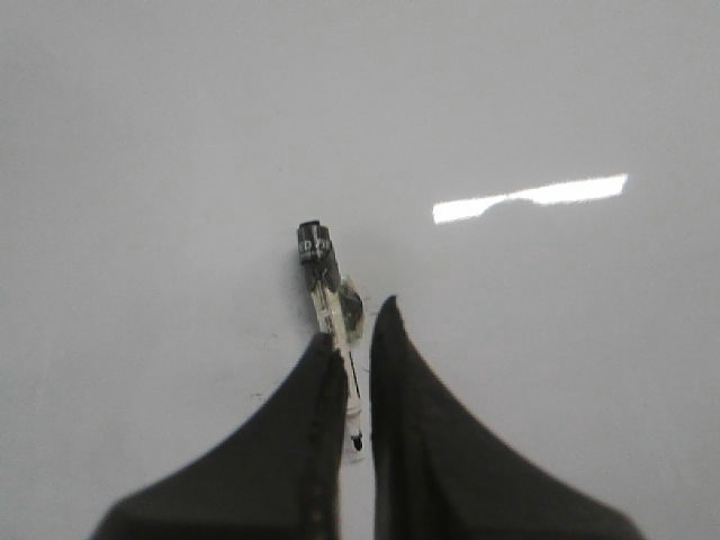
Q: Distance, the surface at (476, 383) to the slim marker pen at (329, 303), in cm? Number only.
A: 10.8
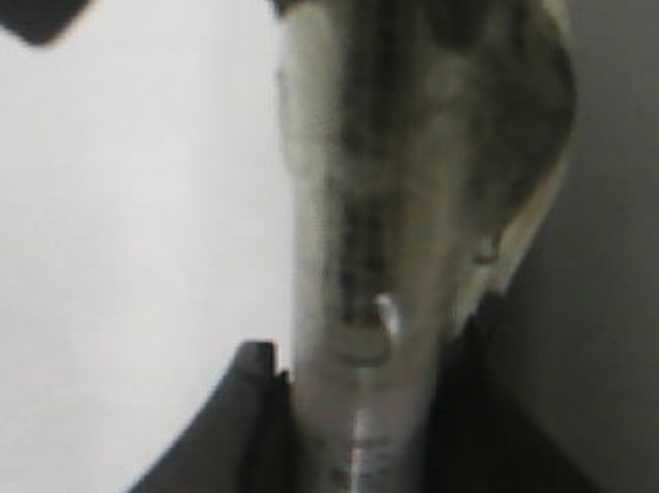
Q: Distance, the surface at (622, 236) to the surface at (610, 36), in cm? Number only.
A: 20.3
